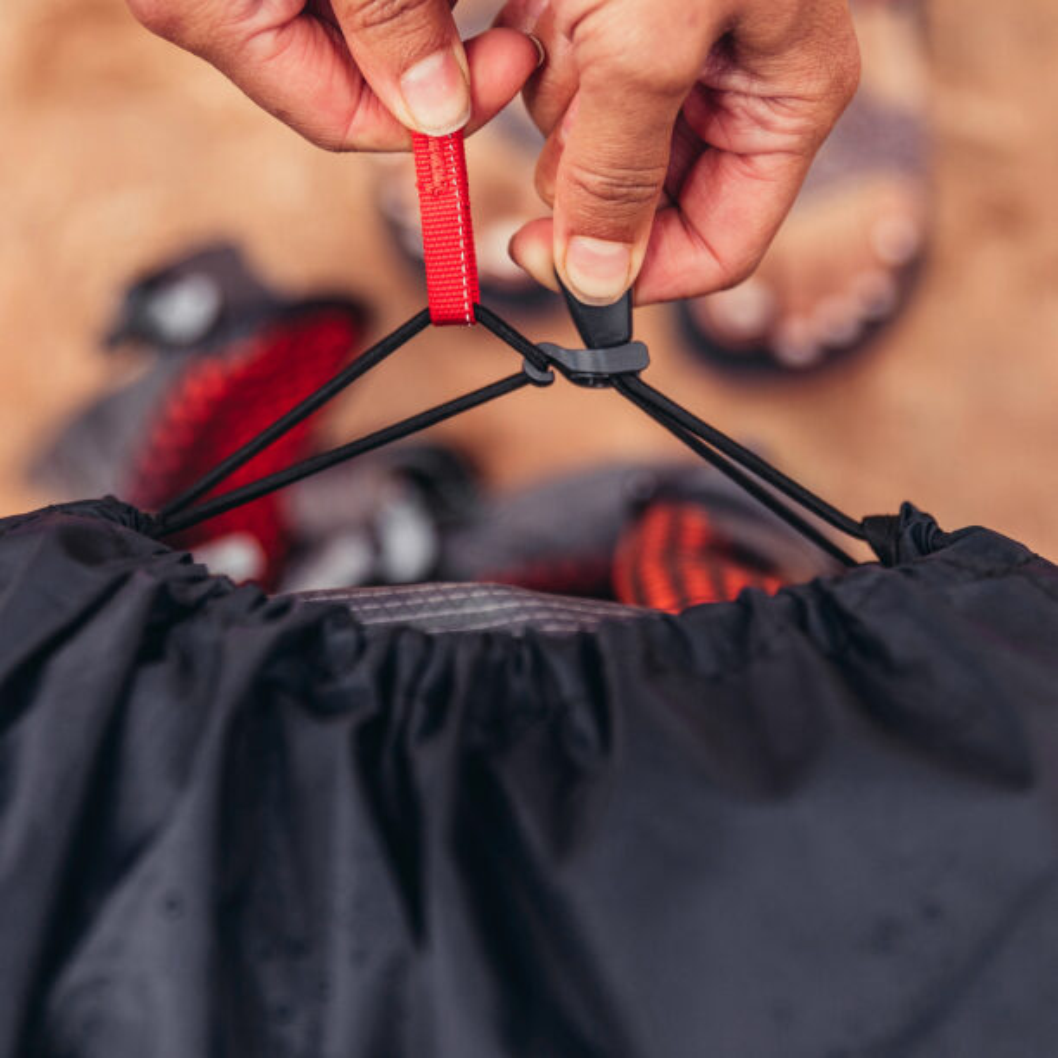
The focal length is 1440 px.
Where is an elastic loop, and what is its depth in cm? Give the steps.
Pixel: (446, 229)
Opposite edges: (438, 137), (455, 324)
Span in the image = sqrt((455 - 438)**2 + (324 - 137)**2) = 188 px
True span ~ 4.0 cm
Distance from the camera = focal length * true span / span in the image = 1440 * 4.0 / 188 = 30.6 cm
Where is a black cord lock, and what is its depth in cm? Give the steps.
Pixel: (599, 344)
Opposite edges: (531, 377), (631, 329)
Span in the image = sqrt((631 - 531)**2 + (377 - 329)**2) = 111 px
True span ~ 2.4 cm
Distance from the camera = focal length * true span / span in the image = 1440 * 2.4 / 111 = 31.1 cm
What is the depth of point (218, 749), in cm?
24.4
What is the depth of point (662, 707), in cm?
25.4
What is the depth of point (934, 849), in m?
0.239
